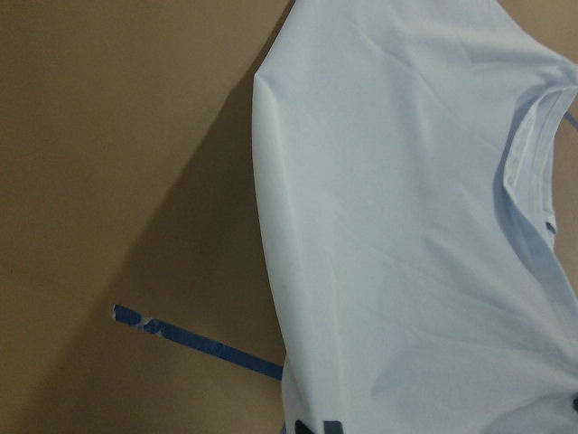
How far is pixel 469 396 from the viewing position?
0.364m

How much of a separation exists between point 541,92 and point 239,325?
432 mm

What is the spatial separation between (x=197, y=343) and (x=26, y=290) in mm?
114

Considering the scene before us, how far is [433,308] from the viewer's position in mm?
373

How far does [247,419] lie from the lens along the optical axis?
30.8 centimetres

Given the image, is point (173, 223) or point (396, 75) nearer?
point (173, 223)

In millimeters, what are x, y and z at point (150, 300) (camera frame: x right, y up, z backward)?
(-95, -56, -289)

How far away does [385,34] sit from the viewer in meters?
0.380

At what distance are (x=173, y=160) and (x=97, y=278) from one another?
97mm

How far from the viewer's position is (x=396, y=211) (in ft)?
1.218

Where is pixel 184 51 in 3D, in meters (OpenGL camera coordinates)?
(-0.079, 0.126, -0.316)

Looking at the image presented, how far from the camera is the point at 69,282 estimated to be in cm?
27.1

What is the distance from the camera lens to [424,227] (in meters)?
0.384

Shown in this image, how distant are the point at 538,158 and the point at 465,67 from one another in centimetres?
14.3

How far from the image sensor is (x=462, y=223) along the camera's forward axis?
0.408 m

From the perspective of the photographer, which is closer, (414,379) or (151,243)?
(151,243)

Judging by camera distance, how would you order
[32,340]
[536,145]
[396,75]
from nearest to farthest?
[32,340] → [396,75] → [536,145]

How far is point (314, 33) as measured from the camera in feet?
1.151

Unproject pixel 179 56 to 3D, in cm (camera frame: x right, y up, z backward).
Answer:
(-8.2, 12.2, -31.4)

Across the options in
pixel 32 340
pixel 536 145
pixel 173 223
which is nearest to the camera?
pixel 32 340

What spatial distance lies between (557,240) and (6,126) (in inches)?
21.93

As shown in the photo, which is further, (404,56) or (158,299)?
(404,56)

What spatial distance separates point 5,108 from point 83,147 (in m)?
0.049
